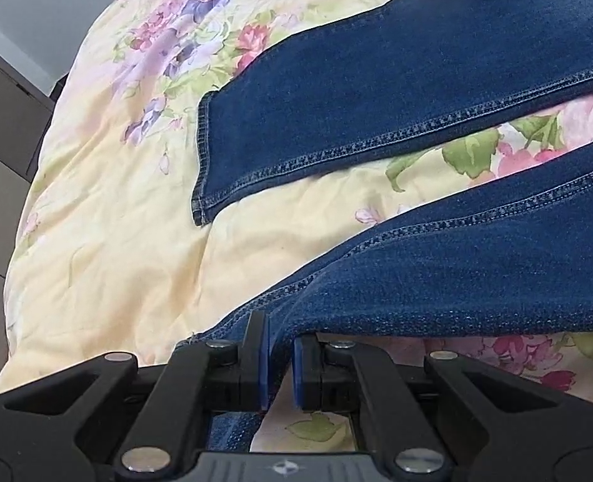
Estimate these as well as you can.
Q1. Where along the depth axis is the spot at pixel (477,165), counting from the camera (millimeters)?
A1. 299

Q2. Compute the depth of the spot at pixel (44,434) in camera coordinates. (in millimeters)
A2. 62

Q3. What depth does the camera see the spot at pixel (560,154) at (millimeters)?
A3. 272

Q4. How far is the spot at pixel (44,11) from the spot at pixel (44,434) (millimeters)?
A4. 2817

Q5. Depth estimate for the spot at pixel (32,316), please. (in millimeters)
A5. 422

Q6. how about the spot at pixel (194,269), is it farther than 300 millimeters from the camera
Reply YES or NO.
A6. YES

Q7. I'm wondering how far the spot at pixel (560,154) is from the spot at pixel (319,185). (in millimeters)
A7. 179

